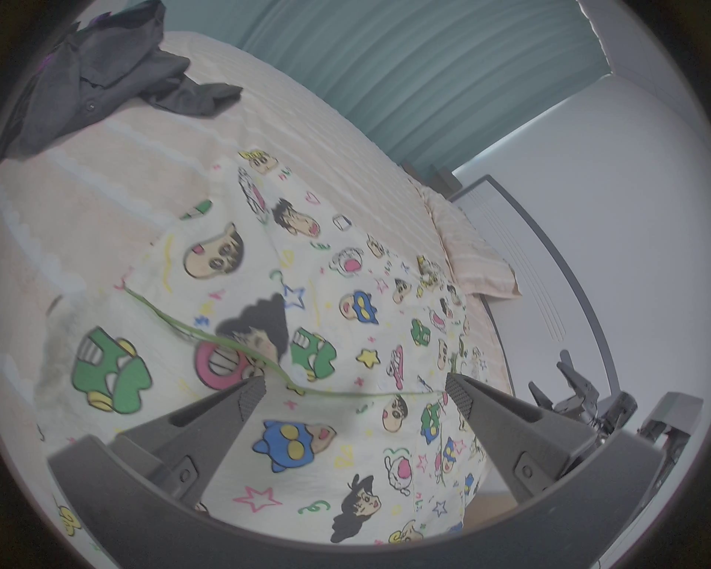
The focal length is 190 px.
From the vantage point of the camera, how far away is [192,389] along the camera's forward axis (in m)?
0.080

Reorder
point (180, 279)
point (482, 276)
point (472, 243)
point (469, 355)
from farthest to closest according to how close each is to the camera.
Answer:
point (472, 243) → point (482, 276) → point (469, 355) → point (180, 279)

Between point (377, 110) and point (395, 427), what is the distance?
5.124ft

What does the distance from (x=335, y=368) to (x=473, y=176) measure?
164.2 centimetres

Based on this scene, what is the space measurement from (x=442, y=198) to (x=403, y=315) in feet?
3.104

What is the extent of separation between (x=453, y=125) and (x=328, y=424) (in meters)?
1.764

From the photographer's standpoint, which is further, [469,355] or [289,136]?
[469,355]

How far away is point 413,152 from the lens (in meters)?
1.287

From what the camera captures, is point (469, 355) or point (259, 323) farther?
point (469, 355)

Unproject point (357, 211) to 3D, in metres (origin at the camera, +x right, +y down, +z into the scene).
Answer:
(0.005, -0.131, 0.329)

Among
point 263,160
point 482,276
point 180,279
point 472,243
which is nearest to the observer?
point 180,279

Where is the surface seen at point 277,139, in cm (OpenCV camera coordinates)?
(-13.1, -24.7, 26.3)

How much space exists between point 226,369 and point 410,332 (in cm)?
22.9

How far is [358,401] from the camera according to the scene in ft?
0.509

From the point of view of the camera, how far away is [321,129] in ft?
1.454

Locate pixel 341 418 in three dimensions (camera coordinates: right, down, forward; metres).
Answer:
(-0.011, 0.108, 0.136)

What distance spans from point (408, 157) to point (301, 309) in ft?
5.350

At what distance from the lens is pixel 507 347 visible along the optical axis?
68.5cm

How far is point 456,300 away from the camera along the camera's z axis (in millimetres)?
437

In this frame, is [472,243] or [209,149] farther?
[472,243]

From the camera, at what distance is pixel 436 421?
8.12 inches

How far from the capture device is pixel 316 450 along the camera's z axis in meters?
0.109

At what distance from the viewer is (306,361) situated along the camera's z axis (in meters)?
0.143
